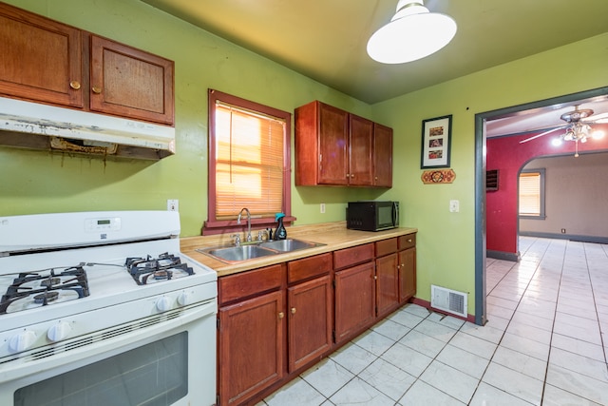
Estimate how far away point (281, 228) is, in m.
2.20
